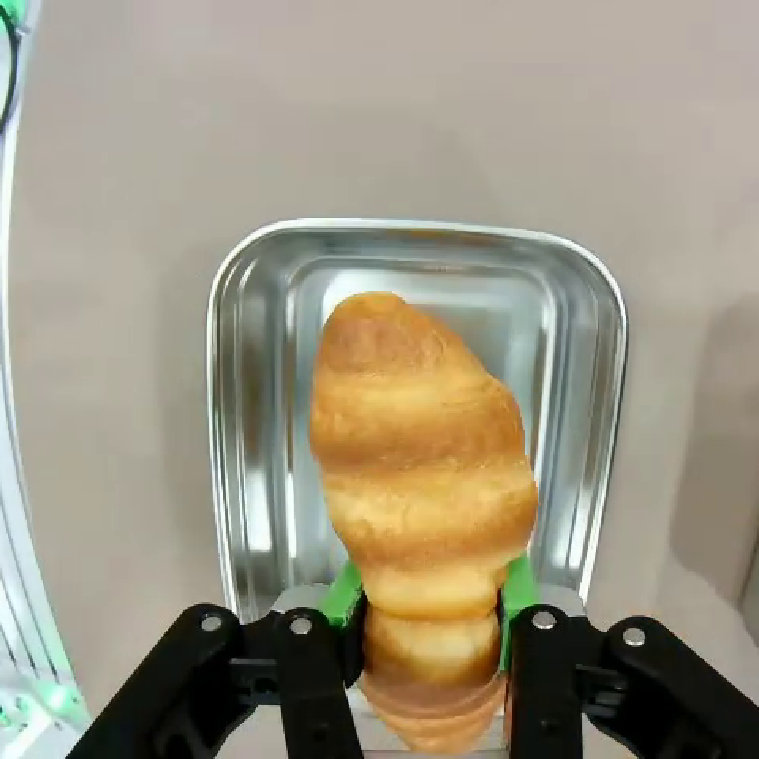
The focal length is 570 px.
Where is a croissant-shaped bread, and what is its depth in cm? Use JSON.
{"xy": [416, 434], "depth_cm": 10.8}
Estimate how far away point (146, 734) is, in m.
0.069
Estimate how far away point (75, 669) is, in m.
0.266
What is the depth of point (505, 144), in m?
0.204
